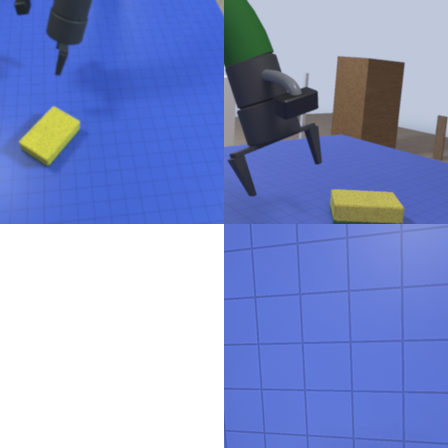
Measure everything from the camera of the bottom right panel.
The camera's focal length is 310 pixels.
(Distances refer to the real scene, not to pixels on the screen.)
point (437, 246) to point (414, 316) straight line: 3.9cm.
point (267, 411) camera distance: 19.9cm.
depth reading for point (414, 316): 17.8cm.
